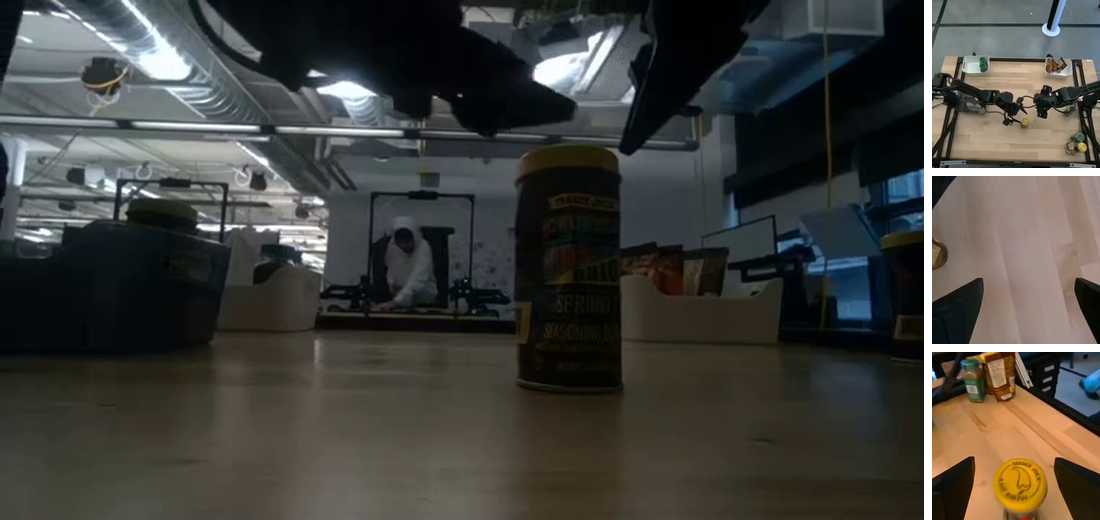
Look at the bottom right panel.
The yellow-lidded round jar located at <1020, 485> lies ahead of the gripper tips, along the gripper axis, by 1.2cm.
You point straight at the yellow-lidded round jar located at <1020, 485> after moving 1.0cm right and 2.8cm down.
